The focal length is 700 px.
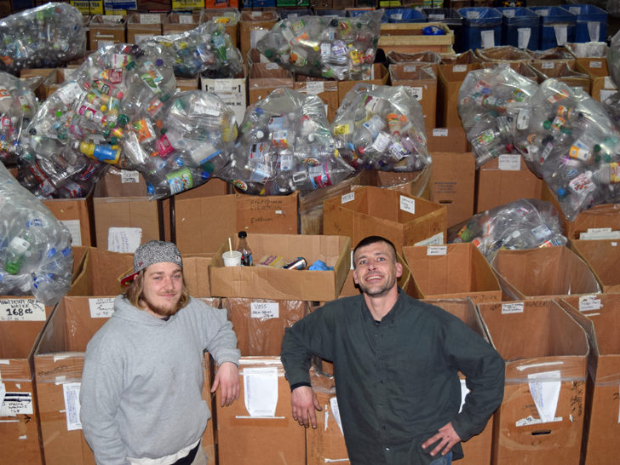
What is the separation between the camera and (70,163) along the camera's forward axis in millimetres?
3884

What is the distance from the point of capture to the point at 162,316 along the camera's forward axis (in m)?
2.30

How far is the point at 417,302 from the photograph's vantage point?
241 centimetres

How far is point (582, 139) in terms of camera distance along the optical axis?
12.7 ft

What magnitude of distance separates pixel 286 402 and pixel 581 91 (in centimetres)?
263

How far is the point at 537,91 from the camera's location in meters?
4.13

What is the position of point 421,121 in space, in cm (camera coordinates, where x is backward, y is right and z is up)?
(-412, 66, 66)

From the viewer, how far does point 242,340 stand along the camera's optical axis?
3223mm

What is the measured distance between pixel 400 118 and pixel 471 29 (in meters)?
3.50

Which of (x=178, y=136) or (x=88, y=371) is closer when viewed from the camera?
(x=88, y=371)

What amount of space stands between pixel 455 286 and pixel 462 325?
124 centimetres

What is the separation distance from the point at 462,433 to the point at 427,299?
0.78 m

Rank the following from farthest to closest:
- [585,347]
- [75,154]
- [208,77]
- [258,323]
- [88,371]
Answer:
[208,77], [75,154], [258,323], [585,347], [88,371]

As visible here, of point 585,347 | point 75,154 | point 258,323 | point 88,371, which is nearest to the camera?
point 88,371

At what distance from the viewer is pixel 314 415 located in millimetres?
2480

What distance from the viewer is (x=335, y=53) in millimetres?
4857

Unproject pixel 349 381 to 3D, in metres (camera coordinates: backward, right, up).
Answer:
(-2.40, 0.14, -0.51)

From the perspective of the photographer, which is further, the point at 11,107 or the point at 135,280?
the point at 11,107

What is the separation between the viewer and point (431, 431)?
232 centimetres

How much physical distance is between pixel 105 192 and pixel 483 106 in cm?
239

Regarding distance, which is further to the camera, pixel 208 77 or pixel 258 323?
pixel 208 77

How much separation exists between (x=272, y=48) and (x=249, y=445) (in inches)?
121

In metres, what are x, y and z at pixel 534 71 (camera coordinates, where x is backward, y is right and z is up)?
(-5.09, 1.65, 1.19)
